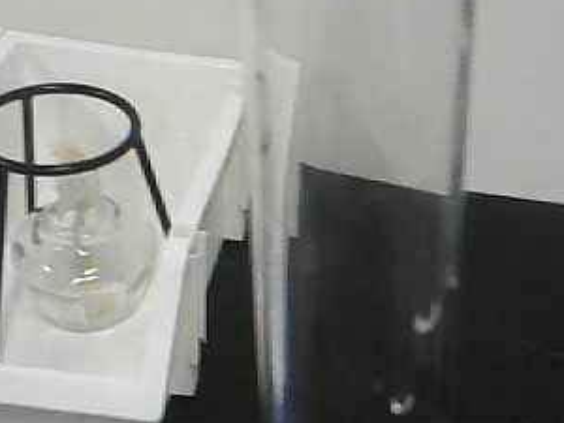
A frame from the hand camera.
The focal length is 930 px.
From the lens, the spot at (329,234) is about nine centimetres away.
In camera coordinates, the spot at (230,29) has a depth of sixty-two centimetres.
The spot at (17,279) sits fifty-three centimetres from the camera.
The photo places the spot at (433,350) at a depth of ten centimetres.
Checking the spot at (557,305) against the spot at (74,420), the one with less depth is the spot at (74,420).
